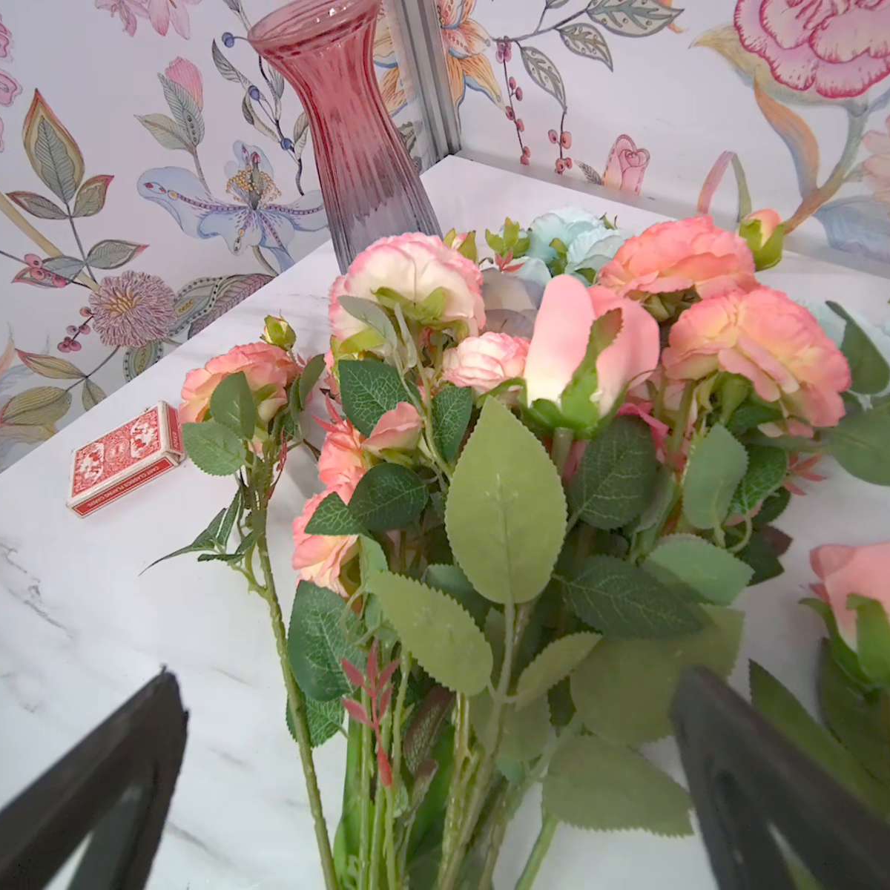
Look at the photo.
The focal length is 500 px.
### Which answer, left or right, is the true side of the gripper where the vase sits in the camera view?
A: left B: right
A

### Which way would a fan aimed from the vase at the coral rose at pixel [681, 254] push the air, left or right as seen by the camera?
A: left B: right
B

